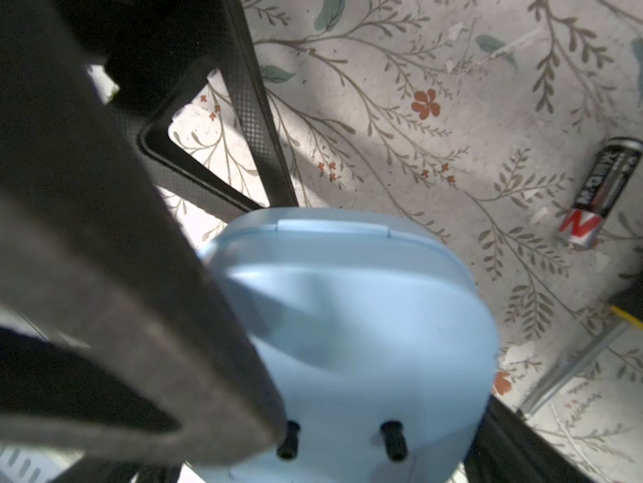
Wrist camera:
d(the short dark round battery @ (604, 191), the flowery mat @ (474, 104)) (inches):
2.6
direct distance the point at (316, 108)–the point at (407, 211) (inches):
2.8
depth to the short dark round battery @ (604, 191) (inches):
4.6
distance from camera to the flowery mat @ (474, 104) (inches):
5.2
